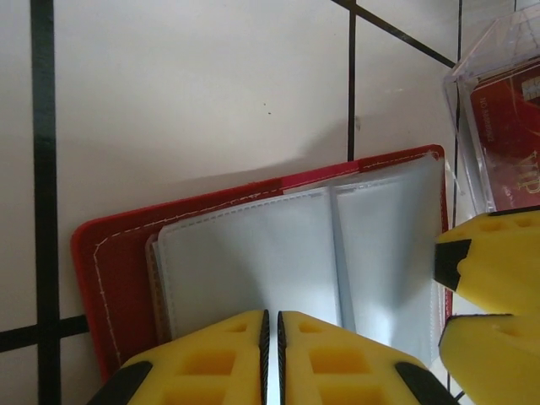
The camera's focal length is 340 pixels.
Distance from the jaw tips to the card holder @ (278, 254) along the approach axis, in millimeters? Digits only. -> 16
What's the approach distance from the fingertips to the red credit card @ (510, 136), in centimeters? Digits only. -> 11.5
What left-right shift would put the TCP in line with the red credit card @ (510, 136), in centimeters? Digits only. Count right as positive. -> +13.4
